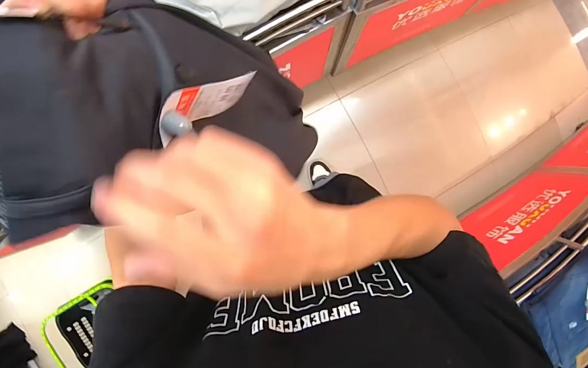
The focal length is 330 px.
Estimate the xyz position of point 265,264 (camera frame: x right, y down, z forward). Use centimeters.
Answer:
(-1.4, 4.1, 16.4)

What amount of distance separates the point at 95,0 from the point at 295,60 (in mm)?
770

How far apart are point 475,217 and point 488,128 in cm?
48.5

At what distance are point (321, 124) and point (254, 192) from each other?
1239 mm

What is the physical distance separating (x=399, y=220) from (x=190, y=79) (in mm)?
203

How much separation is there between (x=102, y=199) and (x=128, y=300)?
0.609 feet

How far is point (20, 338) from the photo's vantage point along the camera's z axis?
144.3 centimetres

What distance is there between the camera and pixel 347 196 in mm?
537

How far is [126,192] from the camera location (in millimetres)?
143

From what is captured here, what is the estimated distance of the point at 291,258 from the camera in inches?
7.21

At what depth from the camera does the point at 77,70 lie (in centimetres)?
14.1

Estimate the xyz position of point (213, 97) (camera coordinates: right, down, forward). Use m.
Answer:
(-0.059, -0.067, 0.240)

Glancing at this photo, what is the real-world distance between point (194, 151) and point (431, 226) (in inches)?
9.65

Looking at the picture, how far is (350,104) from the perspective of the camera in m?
1.375

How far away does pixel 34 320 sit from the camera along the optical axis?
153.9 centimetres

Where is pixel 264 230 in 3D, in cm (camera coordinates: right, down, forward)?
(-1.4, 2.3, 16.0)

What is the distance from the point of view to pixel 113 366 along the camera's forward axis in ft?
0.703

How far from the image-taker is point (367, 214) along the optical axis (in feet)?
0.819
